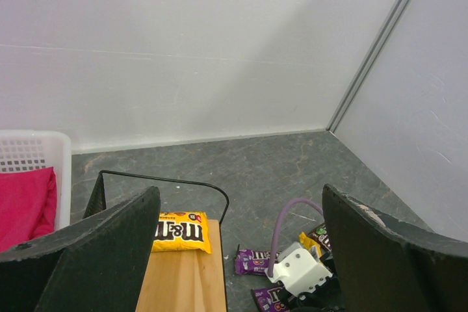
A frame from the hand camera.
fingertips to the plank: 22.9 cm.
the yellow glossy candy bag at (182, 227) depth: 35.7 cm.
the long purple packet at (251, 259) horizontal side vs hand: Right.
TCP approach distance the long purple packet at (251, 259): 10.9 cm.
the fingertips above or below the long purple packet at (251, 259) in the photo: Above.
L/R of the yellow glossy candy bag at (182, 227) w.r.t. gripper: Left.
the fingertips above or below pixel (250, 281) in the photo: Above.
